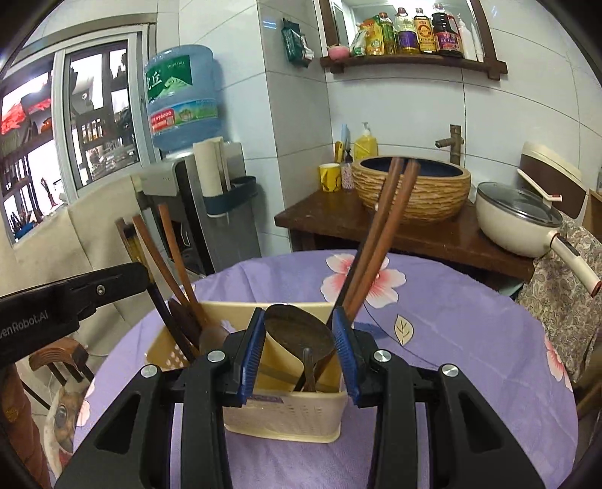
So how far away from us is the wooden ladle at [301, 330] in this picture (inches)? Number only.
4.9
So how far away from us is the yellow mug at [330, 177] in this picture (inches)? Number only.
34.8
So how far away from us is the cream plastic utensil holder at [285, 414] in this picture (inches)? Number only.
5.1
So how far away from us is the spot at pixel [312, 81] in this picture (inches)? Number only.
29.6
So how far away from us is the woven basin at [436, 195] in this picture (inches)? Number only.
19.1
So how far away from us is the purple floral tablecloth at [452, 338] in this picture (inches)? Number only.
10.5
